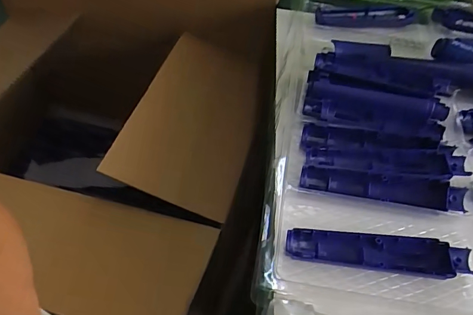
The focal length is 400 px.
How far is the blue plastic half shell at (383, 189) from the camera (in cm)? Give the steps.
Endpoints: (300, 178), (464, 198)
Real span ~ 17.3 cm
Span in pixels = sqrt((464 - 300)**2 + (198 - 178)**2) = 165 px
Depth = focal length * real span / span in pixels = 400 * 17.3 / 165 = 41.9 cm
